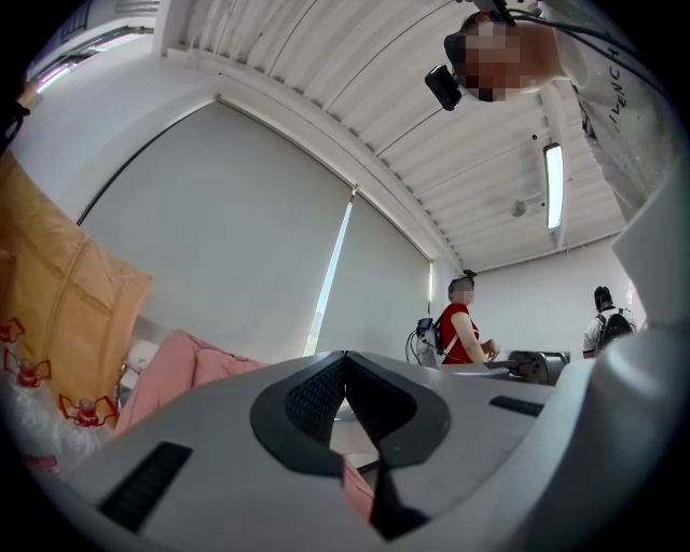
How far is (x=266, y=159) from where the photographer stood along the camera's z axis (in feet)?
3.451

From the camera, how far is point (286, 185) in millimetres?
1116

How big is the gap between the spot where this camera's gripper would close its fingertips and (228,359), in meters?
0.618

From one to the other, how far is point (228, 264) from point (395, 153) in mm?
1842

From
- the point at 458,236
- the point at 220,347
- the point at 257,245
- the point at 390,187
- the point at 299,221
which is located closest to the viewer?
the point at 220,347

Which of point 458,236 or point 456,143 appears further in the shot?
point 458,236

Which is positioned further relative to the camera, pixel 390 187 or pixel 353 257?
pixel 390 187

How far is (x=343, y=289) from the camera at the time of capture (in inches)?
48.64

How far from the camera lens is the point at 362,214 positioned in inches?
63.37

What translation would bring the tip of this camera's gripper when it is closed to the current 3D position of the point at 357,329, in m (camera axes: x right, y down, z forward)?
(0.098, 0.382, 1.123)

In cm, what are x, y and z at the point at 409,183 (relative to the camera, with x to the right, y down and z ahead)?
(79.2, -109.5, 175.0)

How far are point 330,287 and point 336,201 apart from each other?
807mm

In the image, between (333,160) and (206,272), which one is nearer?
(206,272)

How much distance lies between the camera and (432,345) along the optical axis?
90.2cm

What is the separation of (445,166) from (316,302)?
1.908 m

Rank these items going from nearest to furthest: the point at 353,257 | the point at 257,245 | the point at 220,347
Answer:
the point at 220,347 < the point at 257,245 < the point at 353,257

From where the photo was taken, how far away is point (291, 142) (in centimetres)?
123.7

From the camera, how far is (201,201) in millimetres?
725

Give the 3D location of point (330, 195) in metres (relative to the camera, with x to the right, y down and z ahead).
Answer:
(-0.120, -0.707, 1.382)

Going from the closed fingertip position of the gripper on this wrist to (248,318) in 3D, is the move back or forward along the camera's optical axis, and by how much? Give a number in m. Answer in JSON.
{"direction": "forward", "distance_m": 0.681}

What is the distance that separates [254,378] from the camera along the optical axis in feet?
0.218

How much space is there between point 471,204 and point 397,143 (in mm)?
1230

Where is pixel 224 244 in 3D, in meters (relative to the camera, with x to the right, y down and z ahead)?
(-0.666, -0.167, 0.787)

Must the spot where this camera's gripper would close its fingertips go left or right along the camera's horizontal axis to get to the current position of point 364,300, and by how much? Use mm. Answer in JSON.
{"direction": "right", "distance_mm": 170}

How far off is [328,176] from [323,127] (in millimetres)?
471

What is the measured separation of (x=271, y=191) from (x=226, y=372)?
1.108 meters

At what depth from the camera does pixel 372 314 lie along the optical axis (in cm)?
137.2
